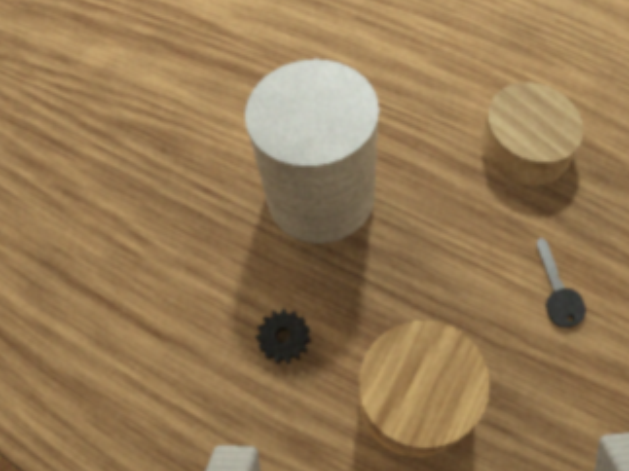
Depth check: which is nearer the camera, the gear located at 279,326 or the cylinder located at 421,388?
the cylinder

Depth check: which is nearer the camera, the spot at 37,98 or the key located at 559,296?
the key located at 559,296

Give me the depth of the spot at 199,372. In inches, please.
~12.3 in

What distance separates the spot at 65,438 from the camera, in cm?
~30.2 cm

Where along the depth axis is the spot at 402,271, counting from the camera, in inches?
~12.9 in

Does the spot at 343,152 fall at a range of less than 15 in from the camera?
yes

